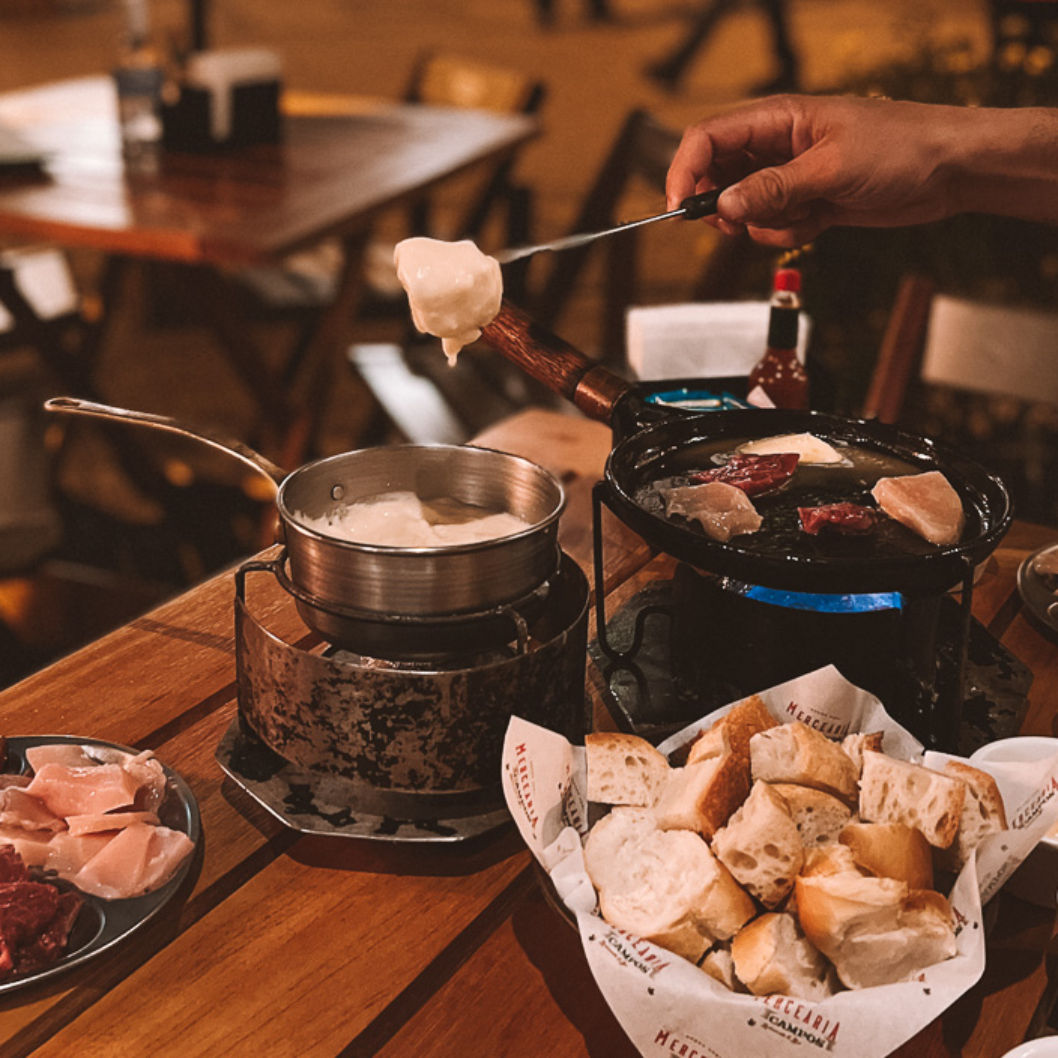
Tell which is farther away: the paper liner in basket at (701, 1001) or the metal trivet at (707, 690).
the metal trivet
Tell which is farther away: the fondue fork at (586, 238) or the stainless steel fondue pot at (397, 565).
the fondue fork
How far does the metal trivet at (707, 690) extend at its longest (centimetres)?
22.6 cm
